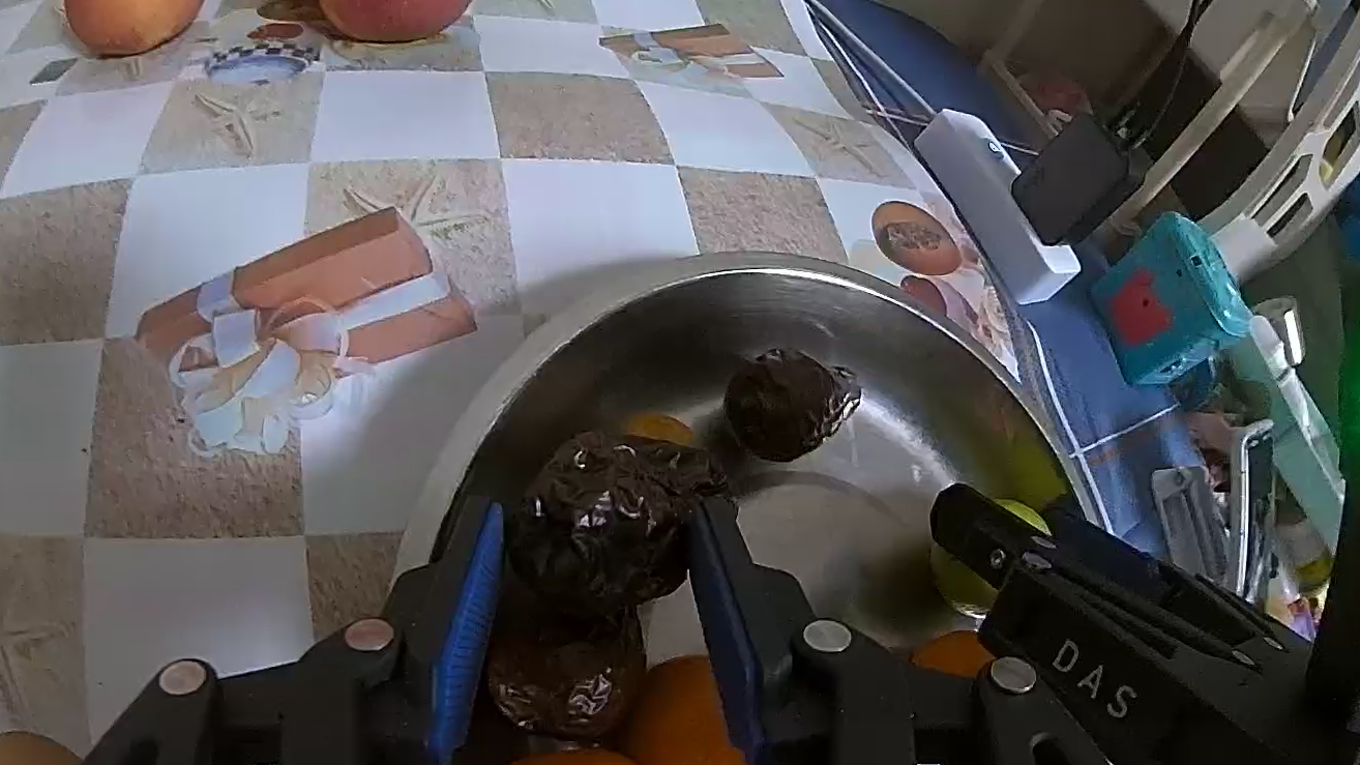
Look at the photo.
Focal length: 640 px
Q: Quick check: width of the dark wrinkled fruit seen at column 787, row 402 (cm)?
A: About 3.2 cm, judging by the image.
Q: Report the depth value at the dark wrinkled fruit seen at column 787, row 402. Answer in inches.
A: Looks like 6.5 in.
